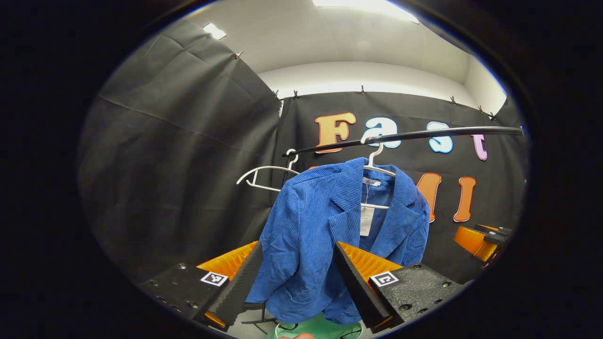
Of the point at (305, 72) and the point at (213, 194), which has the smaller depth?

the point at (213, 194)

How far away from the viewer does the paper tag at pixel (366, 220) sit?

30.8 cm

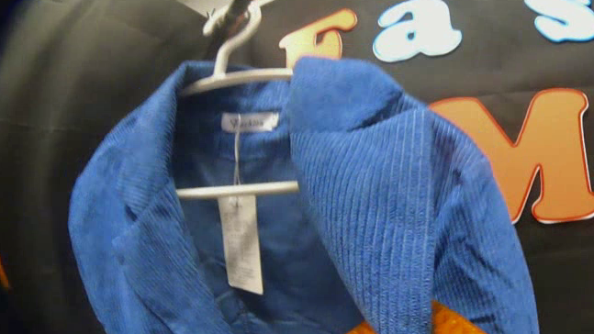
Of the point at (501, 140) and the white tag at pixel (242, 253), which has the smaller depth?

the white tag at pixel (242, 253)

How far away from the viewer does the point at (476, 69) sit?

50.8 cm

